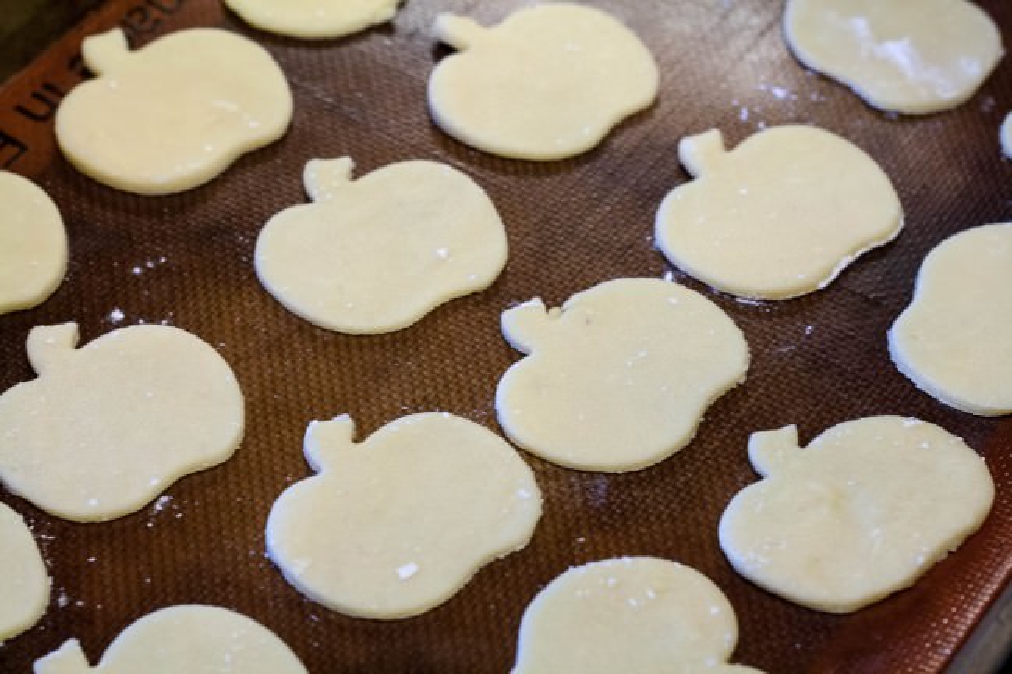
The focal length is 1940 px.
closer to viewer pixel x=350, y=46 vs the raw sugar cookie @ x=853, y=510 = The raw sugar cookie @ x=853, y=510.
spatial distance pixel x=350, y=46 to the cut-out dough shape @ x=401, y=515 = 18.1 cm.
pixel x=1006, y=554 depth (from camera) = 49.3 cm.
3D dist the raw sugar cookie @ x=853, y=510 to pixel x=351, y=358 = 14.1 cm.
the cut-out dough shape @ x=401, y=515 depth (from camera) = 49.2 cm.
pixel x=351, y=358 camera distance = 53.0 cm.
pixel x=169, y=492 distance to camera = 50.1 cm.
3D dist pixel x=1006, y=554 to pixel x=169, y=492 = 21.5 cm.
